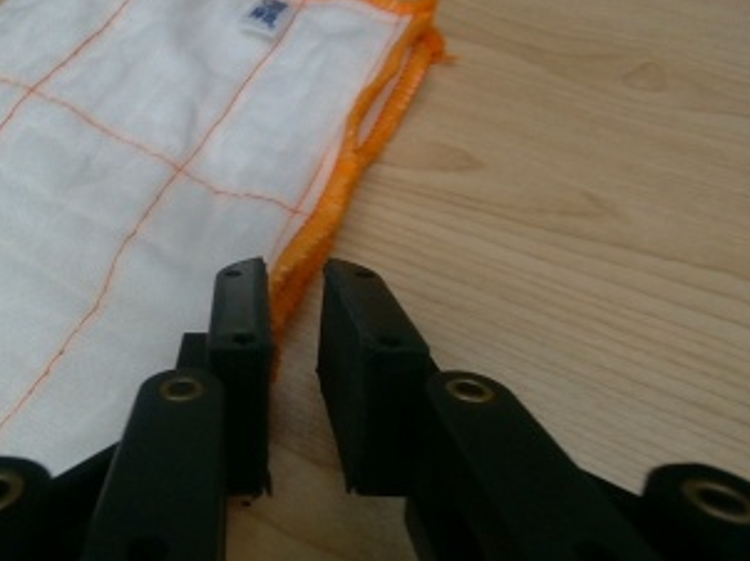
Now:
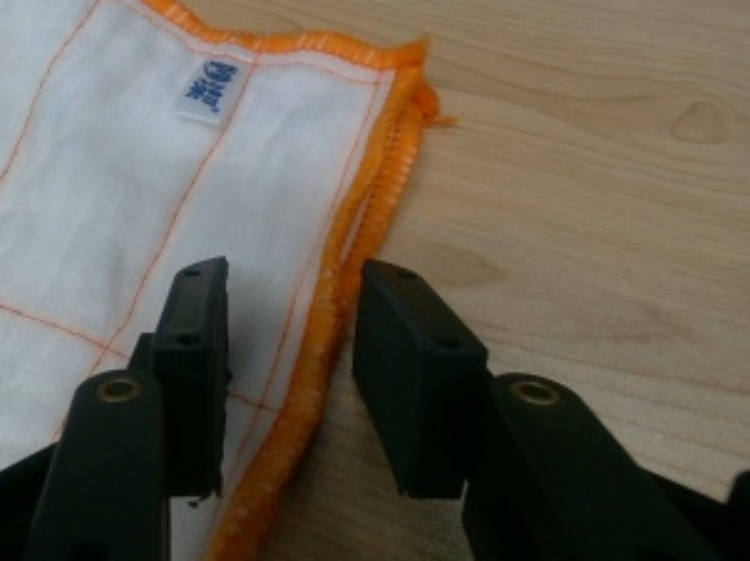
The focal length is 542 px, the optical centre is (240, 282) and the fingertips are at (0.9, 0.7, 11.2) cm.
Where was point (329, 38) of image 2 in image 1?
out of view
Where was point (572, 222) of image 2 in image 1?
[540, 135]
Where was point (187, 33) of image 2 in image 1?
out of view
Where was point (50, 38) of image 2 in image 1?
out of view
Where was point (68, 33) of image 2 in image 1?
out of view
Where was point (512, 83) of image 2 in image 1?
[505, 37]
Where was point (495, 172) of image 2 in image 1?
[484, 98]
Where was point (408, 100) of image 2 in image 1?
[419, 36]
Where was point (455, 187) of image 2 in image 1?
[452, 105]
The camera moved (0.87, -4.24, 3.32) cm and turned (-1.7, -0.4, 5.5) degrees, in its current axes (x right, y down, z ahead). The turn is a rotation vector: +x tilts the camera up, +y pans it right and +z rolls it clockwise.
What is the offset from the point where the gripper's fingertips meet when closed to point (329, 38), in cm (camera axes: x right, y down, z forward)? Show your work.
In image 1: out of view, so can't triangulate
Depth by eye ≈ 14.2 cm
Right of the camera = (x − centre x) × depth ÷ focal length = (329 − 240) × 14.2 ÷ 542 = 2.3 cm
Down from the camera = (y − centre y) × depth ÷ focal length = (38 − 282) × 14.2 ÷ 542 = -6.4 cm
Offset = (right, down, depth) − fingertips = (2.3, -6.4, 14.2) − (0.9, 0.7, 11.2) = (1.4, -7.1, 3.0) cm
If I closed now, would that point be between the fingertips? no
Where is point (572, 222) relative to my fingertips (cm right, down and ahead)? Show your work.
In image 1: (540, 135)
Lens distortion: small
Corrected for the turn = (540, 135) rotated by (1.7, 0.4, -5.5) degrees = (531, 88)
Disparity in y = 88 − 222 = -134 px
Pixels from centre = 88 − 282 = -194 px
Depth = (focal length × move down − pixels from centre × move ahead) ÷ disparity = (542 × (-4.24) − (-194) × 3.32) ÷ (-134) = (-2298.08 − (-644.08)) ÷ (-134) = -1654 ÷ (-134) = 12.3 cm
Right of the camera = (x − centre x) × depth ÷ focal length = (572 − 240) × 12.3 ÷ 542 = 7.5 cm
Down from the camera = (y − centre y) × depth ÷ focal length = (222 − 282) × 12.3 ÷ 542 = -1.4 cm
Offset = (right, down, depth) − fingertips = (7.5, -1.4, 12.3) − (0.9, 0.7, 11.2) = (6.6, -2.1, 1.1) cm
If I closed now, would that point be between the fingertips? no
